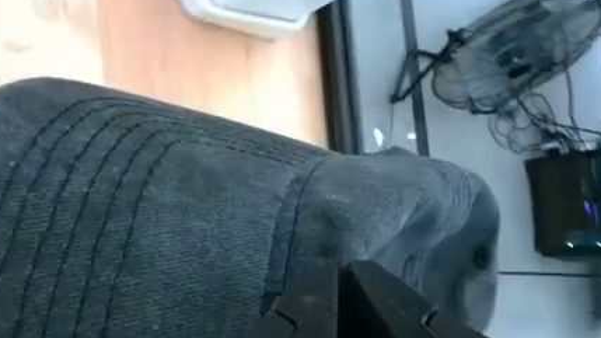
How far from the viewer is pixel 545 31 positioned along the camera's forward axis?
1.57 metres

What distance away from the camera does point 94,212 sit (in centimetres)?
10.7

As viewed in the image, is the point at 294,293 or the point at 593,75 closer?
the point at 294,293

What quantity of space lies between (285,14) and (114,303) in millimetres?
231

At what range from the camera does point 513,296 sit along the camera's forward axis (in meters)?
1.97

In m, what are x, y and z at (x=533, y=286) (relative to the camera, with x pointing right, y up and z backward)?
(1.074, -0.546, -2.075)

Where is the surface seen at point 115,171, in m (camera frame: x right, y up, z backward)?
(-0.046, -0.001, -0.112)

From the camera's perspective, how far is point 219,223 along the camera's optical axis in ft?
0.36

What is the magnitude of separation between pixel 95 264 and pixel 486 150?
6.681ft

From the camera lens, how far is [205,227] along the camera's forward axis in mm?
108

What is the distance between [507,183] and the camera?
201.7cm

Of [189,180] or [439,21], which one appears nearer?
[189,180]

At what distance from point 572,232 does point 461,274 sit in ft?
7.09

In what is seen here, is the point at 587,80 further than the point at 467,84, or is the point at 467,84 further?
the point at 587,80

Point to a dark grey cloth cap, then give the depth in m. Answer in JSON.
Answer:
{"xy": [125, 232], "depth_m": 0.106}

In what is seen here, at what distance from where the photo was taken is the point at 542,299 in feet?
6.92

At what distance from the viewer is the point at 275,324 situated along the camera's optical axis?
68 millimetres

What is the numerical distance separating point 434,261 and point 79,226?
0.327 feet
